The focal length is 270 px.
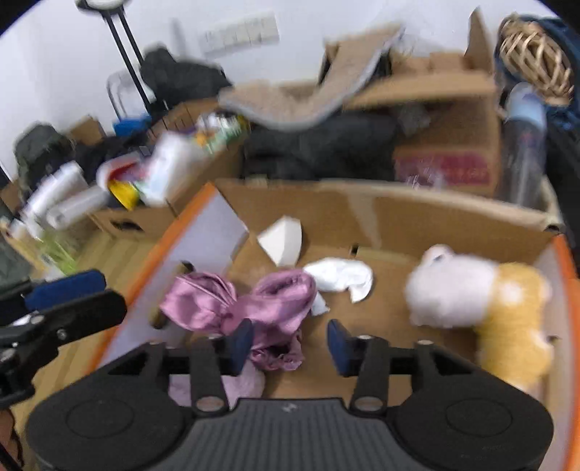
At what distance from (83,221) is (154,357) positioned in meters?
0.437

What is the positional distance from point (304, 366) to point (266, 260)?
11.3 centimetres

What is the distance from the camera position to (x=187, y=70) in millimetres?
497

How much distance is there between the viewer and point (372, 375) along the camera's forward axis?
7.1 cm

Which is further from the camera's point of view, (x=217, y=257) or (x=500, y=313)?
(x=217, y=257)

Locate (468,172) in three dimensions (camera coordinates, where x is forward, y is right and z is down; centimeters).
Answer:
(29.4, 23.8, -12.0)

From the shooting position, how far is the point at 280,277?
19.2 cm

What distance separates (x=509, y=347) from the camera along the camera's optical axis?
125 millimetres

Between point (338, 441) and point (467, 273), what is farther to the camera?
point (467, 273)

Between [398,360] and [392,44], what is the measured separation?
1.451 feet

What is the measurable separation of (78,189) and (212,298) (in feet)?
1.189

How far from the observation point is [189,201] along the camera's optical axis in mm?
278

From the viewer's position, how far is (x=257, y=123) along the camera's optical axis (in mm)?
327

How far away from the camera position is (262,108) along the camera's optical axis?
0.329m

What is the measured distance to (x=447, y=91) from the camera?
0.206 meters

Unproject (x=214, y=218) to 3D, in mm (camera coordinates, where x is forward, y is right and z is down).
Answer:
(252, -75, -41)

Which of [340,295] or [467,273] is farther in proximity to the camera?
[340,295]

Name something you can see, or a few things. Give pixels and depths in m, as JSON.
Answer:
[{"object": "pink satin cloth", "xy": [250, 304], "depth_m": 0.180}, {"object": "cardboard box", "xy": [399, 214], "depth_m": 0.202}]
